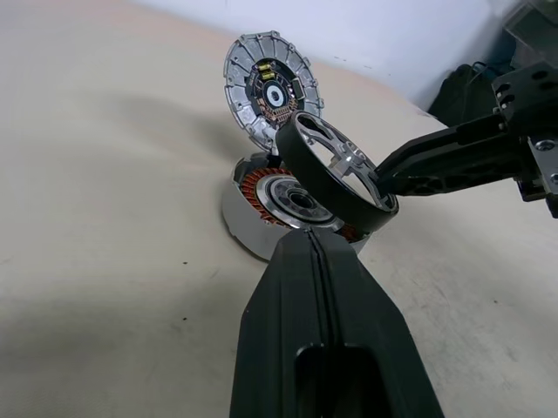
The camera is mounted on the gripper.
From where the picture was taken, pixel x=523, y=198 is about 178 mm away.
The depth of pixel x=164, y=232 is 181 mm.
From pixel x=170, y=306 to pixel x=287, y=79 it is 193 mm.
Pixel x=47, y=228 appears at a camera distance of 156 mm.
